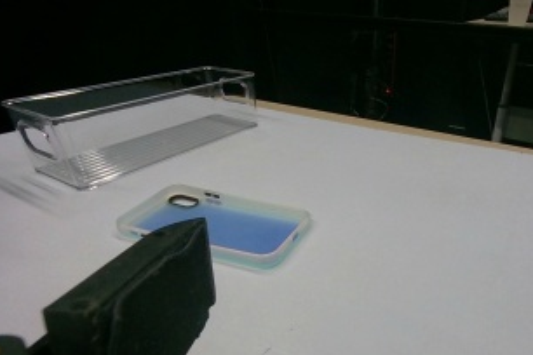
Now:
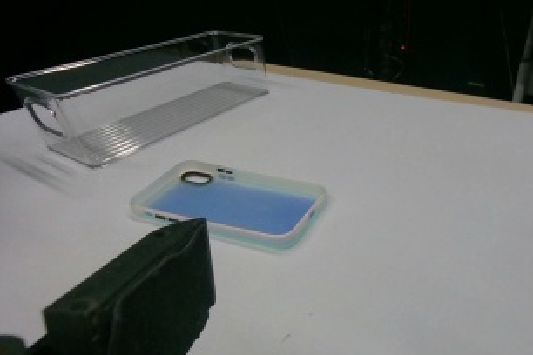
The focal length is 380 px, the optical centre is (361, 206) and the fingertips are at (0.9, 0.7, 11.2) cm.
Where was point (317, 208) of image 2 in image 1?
[301, 230]
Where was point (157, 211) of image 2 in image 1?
[143, 230]
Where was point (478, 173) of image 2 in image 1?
[457, 203]
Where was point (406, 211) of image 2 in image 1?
[387, 236]
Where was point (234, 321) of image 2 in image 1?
[216, 335]
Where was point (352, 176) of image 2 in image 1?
[336, 203]
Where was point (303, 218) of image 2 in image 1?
[287, 240]
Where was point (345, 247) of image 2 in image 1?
[327, 268]
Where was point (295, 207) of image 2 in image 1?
[279, 230]
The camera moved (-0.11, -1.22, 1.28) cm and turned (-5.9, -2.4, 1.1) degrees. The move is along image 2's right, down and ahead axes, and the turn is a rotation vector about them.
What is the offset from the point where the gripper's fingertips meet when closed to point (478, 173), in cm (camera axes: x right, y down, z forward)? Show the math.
Match in image 1: (457, 203)
Lens distortion: small, but there's too little parallax to triangulate reliably
Depth by eye ≈ 34.2 cm
Right of the camera = (x − centre x) × depth / focal length = (478 − 361) × 34.2 / 380 = 10.5 cm
Down from the camera = (y − centre y) × depth / focal length = (173 − 206) × 34.2 / 380 = -3.0 cm
Offset = (right, down, depth) − fingertips = (10.5, -3.0, 34.2) − (0.9, 0.7, 11.2) = (9.6, -3.7, 23.0) cm
Between the fingers? no
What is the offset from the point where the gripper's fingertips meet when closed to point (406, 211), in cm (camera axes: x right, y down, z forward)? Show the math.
Match in image 1: (387, 236)
Lens distortion: small
Without the rotation = (387, 236) rotated by (5.9, 2.4, -1.1) degrees = (403, 196)
Parallax in y = 196 − 211 = -15 px
Pixels from centre = 196 − 206 = -10 px
Depth = (focal length × move down − pixels from centre × move ahead) / parallax = (380 × (-1.22) − (-10) × 1.28) / (-15) = (-463.6 − (-12.8)) / (-15) = -450.8 / (-15) = 30.1 cm
Right of the camera = (x − centre x) × depth / focal length = (406 − 361) × 30.1 / 380 = 3.6 cm
Down from the camera = (y − centre y) × depth / focal length = (211 − 206) × 30.1 / 380 = 0.4 cm
Offset = (right, down, depth) − fingertips = (3.6, 0.4, 30.1) − (0.9, 0.7, 11.2) = (2.7, -0.3, 18.9) cm
Between the fingers? no
